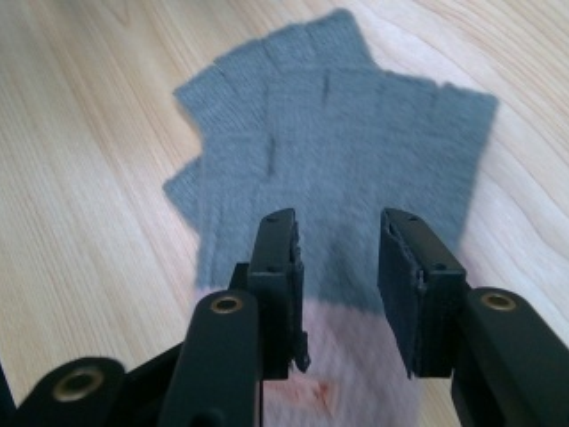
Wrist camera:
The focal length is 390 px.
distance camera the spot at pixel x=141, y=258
17.9 cm
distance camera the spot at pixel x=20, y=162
20.1 cm
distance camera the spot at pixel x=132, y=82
20.0 cm
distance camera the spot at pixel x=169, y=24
20.5 cm
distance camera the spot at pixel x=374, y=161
16.2 cm
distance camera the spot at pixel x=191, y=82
18.8 cm
